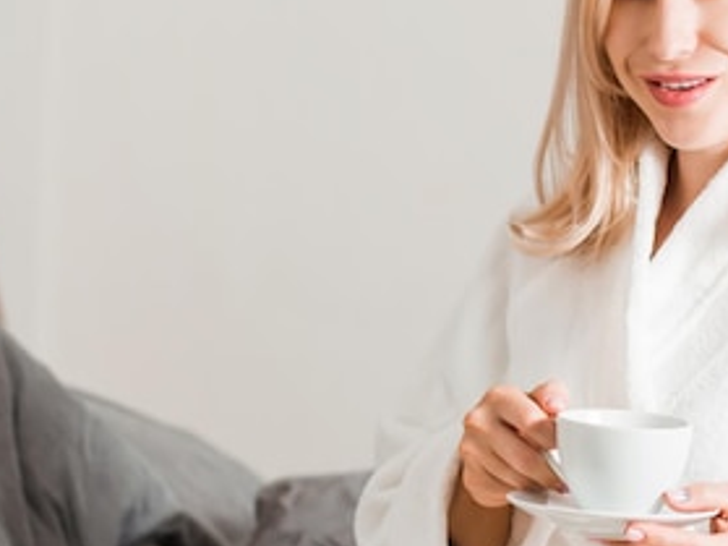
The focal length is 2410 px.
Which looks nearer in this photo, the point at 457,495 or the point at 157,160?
the point at 457,495

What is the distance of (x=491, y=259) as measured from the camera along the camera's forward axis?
210 cm

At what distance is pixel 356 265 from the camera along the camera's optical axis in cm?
421

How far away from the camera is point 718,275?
1.94m

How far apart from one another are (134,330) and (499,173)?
2.30ft

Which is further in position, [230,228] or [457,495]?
[230,228]

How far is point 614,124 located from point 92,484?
828 millimetres

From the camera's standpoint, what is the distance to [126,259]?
14.0 ft

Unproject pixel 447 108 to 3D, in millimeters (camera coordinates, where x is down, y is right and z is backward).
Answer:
(-284, 144, -4159)

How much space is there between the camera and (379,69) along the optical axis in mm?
4167

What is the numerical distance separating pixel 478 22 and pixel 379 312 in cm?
53

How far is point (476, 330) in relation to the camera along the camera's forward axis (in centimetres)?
209

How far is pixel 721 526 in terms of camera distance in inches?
66.0

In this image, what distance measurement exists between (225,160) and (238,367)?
0.36 metres

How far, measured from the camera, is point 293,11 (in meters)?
4.18

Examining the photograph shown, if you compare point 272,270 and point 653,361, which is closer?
point 653,361

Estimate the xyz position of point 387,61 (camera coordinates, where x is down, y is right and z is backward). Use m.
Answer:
(-0.36, 0.04, -4.16)

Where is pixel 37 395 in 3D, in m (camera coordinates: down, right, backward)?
(0.13, -0.35, -2.61)

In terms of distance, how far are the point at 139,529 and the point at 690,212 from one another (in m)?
0.93

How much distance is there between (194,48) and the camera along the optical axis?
4205 millimetres

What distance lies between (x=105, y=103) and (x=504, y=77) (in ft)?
2.28
